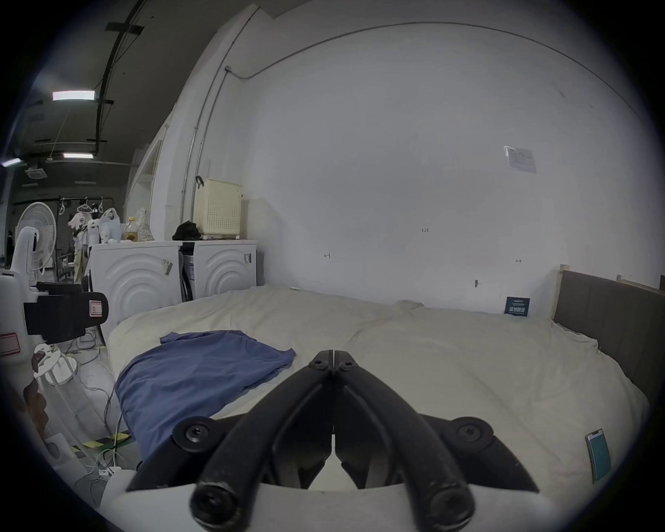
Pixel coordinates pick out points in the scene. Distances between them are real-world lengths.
Measured point to point, pixel x=290, y=112 and pixel x=420, y=212 are 148.0 centimeters apart.
distance from pixel x=448, y=131 to pixel x=269, y=169 is roughly 145.9 centimeters
Pixel x=375, y=372 and pixel x=292, y=282 sit about 116.2 centimeters from each other.
From where the picture was taken, pixel x=375, y=372 is about 47.1 centimeters away.
From the look of it, pixel x=269, y=169 is 157.9 centimeters from the camera.
The camera's distance to pixel x=493, y=203 comes out to 85.8 centimeters.
The distance between the lens and pixel x=292, y=282 is 153.7 centimeters.
